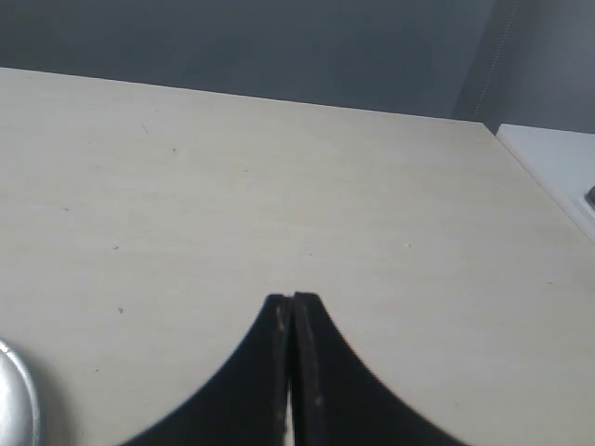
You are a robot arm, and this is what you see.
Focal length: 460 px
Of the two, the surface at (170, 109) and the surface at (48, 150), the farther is the surface at (170, 109).
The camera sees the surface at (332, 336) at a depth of 9.2 cm.
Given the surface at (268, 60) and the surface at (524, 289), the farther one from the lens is the surface at (268, 60).
